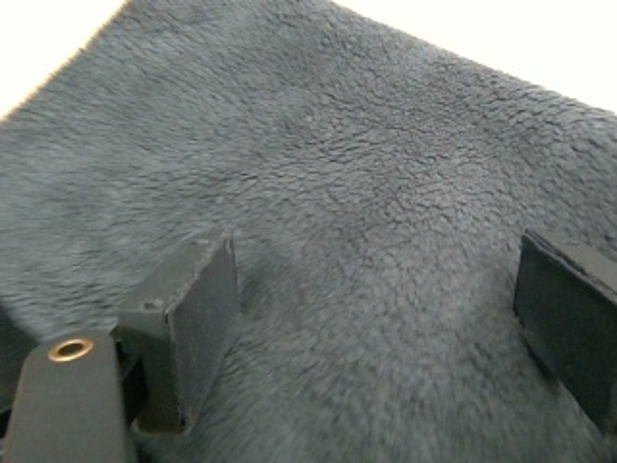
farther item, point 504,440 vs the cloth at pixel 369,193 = cloth at pixel 369,193
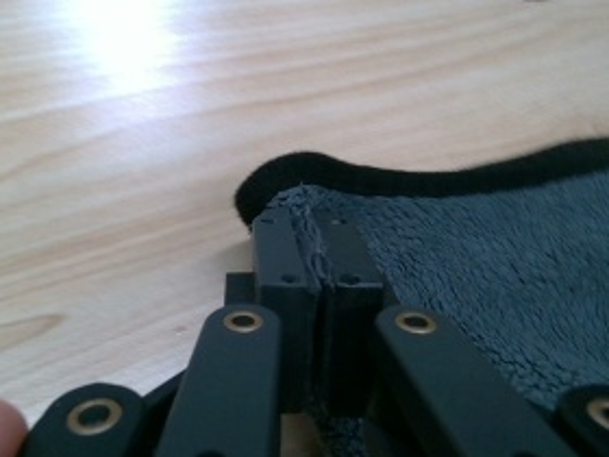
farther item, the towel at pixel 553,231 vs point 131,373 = towel at pixel 553,231
